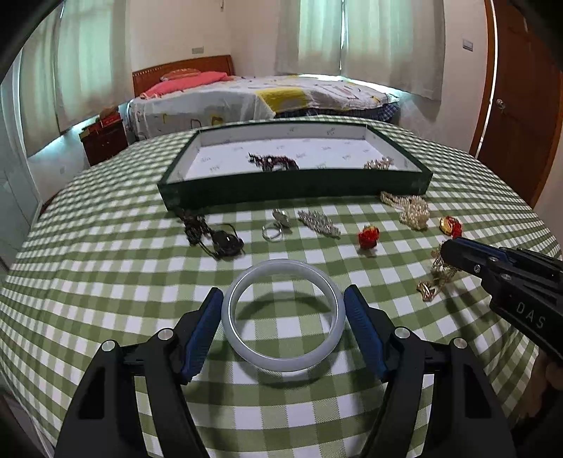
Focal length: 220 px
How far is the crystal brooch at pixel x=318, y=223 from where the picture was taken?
about 0.197 m
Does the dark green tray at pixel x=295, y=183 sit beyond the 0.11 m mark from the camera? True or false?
true
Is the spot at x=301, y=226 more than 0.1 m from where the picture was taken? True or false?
true
